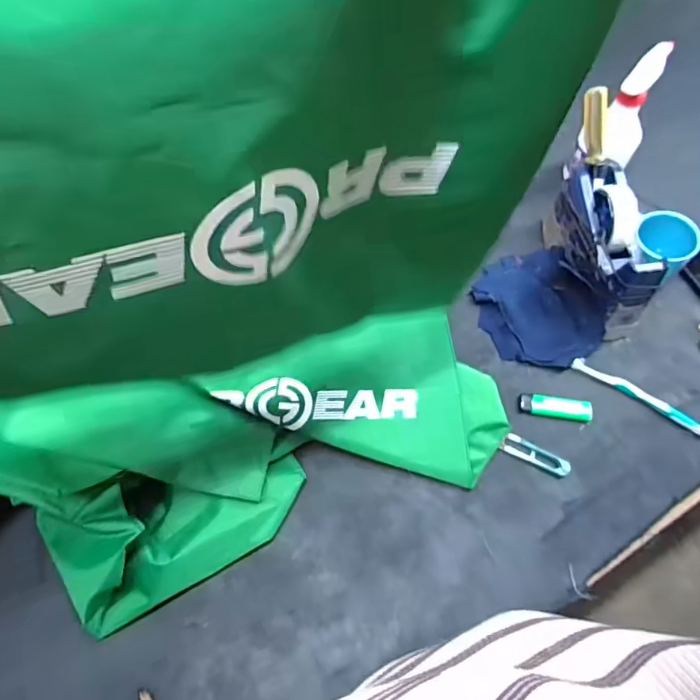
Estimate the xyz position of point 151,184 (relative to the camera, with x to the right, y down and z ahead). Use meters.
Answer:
(-0.078, -0.065, 0.186)

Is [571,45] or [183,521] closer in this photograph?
[571,45]

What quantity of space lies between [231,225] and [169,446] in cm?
33.0

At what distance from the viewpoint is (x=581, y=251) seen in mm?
603

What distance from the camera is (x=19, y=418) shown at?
433 millimetres

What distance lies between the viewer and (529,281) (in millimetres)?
650

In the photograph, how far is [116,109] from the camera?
159mm

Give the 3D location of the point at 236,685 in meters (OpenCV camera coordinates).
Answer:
(-0.106, 0.313, 0.444)

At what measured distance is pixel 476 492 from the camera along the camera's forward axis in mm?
529

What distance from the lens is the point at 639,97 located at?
61.3 cm

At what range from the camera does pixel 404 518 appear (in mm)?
512

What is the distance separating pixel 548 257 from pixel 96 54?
625 millimetres

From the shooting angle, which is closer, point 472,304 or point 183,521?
point 183,521

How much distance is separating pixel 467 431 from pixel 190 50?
45.6 cm

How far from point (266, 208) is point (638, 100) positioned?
62.5cm

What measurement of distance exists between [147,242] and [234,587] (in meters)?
0.404

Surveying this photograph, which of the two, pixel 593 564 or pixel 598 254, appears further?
pixel 598 254

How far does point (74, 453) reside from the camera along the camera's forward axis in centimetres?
44.3

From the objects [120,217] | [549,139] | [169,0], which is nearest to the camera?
[169,0]

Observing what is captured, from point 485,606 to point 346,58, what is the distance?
1.560 feet

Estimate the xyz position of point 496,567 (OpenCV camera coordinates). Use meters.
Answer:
(0.149, 0.222, 0.486)

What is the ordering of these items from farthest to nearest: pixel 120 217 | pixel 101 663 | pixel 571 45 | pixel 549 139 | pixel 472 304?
pixel 472 304 → pixel 101 663 → pixel 549 139 → pixel 571 45 → pixel 120 217

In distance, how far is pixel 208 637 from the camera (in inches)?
18.33
